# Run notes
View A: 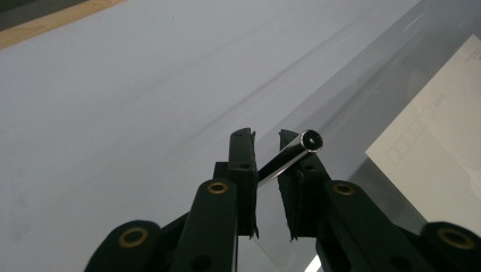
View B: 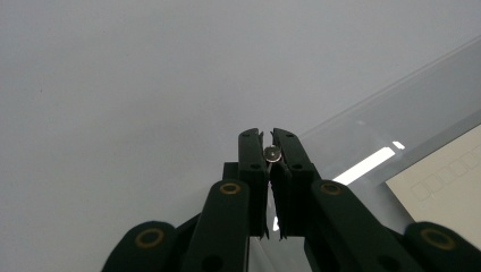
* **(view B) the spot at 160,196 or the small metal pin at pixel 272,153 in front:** The small metal pin at pixel 272,153.
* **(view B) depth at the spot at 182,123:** 15.3 centimeters.
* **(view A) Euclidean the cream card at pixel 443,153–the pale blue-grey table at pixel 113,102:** 32.2 centimeters.
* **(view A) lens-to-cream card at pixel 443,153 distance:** 23.7 centimeters.
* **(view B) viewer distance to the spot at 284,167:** 8.5 centimeters.
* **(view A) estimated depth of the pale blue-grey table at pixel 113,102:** 23.3 centimeters.
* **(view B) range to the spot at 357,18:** 18.8 centimeters.
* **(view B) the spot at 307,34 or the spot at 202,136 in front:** The spot at 202,136.
